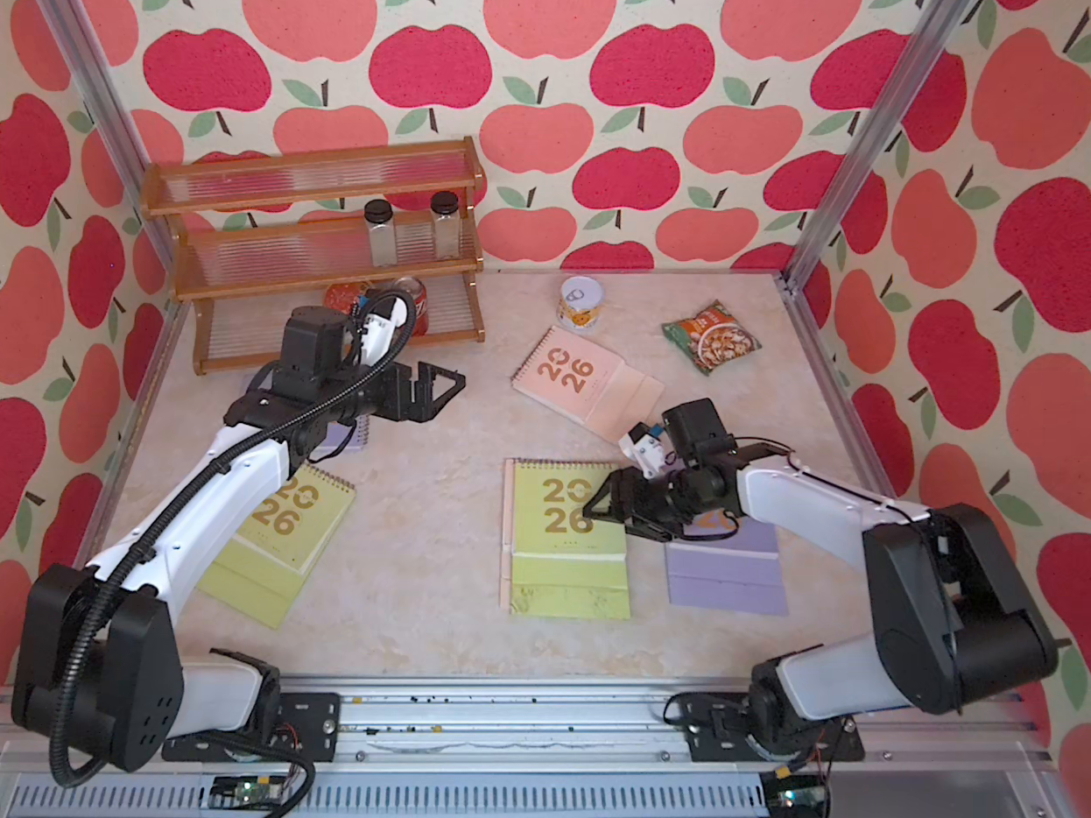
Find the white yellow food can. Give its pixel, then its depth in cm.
(580, 297), 111.3 cm
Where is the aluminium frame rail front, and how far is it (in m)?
(410, 733), 0.765 m
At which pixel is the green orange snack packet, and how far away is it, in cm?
(712, 338), 109.3 cm
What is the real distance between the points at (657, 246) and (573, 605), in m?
0.70
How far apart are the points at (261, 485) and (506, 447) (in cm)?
50.9
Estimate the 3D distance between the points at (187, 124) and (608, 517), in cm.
86.7
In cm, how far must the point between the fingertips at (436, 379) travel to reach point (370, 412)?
11.9
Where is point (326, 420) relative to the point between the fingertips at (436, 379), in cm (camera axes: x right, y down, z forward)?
-10.6, 2.9, -17.0
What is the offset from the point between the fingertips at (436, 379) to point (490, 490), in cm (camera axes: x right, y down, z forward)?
7.7, 17.4, 14.0
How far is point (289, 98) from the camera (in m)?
1.00
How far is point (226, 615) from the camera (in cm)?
83.3
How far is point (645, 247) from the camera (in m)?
1.23
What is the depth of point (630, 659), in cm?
80.3
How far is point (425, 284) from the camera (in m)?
1.06
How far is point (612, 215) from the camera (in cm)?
117.6
